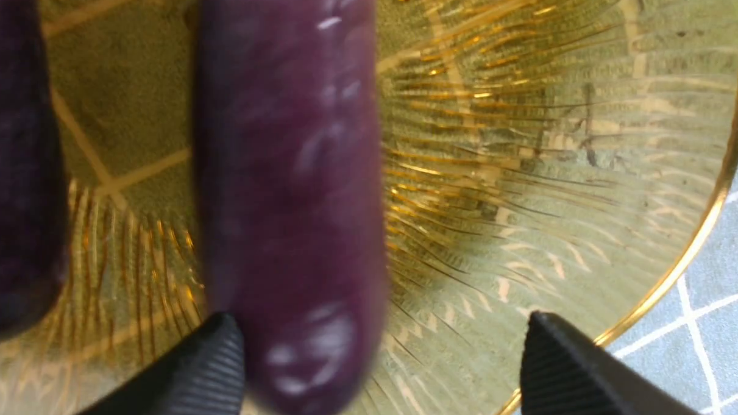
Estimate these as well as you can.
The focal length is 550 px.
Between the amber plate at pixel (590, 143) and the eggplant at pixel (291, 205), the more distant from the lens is the amber plate.
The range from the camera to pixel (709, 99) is 4.9 inches.
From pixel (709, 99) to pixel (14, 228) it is 5.8 inches.
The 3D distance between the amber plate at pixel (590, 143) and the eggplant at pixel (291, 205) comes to 3.2 inches.
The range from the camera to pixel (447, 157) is 5.9 inches.
